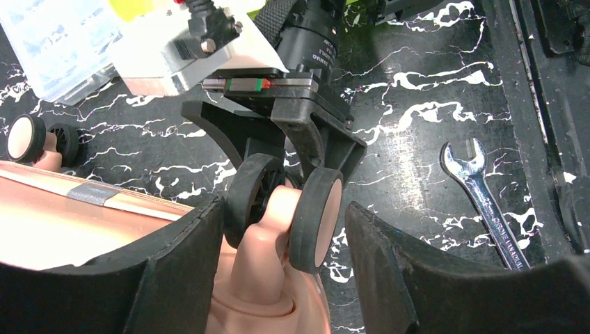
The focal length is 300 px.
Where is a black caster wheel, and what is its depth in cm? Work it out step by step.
Location: (66, 132)
Opposite edges: (60, 123), (74, 160)
Size in the image = √((74 − 60)² + (160 − 123)²) = 40 px
Actual size ≈ 4.7 cm
Distance from the camera = focal length × actual size / size in the image = 300 × 4.7 / 40 = 35.2 cm
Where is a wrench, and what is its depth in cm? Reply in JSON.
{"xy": [465, 170], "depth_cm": 30.9}
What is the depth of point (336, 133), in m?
0.188
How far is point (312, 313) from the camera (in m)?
0.152
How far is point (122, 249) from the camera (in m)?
0.086
